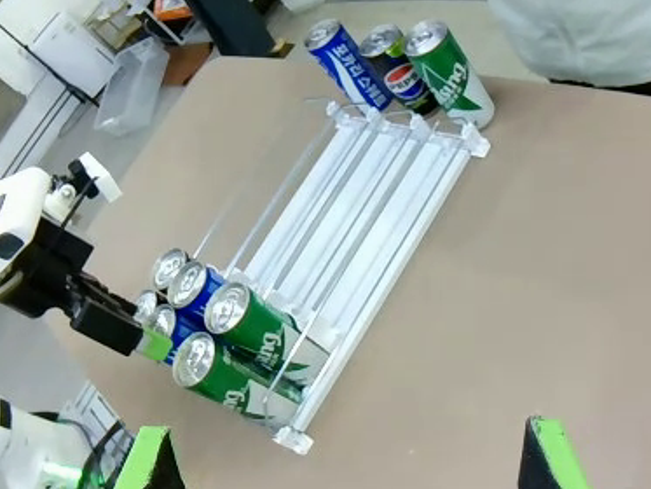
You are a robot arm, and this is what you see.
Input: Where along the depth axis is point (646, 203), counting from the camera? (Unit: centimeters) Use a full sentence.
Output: The photo places point (646, 203) at a depth of 53.5 cm.
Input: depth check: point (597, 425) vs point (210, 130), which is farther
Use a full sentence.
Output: Of point (597, 425) and point (210, 130), the one with the larger depth is point (210, 130).
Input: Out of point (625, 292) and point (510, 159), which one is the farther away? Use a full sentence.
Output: Given point (625, 292) and point (510, 159), the farther one from the lens is point (510, 159).
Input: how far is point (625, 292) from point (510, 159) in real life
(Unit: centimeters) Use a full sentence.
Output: The direct distance between point (510, 159) and point (625, 292) works out to 22.6 cm.
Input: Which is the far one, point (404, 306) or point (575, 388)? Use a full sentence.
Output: Ranking point (404, 306) and point (575, 388) by depth, the farther comes out as point (404, 306).
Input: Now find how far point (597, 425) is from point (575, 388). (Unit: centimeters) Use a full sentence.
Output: The vector from point (575, 388) to point (597, 425) has a length of 4.1 cm.
